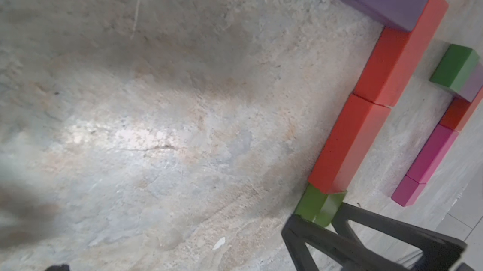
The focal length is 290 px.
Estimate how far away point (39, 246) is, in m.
0.100
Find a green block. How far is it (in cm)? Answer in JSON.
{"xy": [459, 62], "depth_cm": 21.8}
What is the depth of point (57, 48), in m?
0.077
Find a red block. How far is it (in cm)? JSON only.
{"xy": [361, 117], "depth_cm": 16.7}
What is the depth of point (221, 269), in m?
0.178
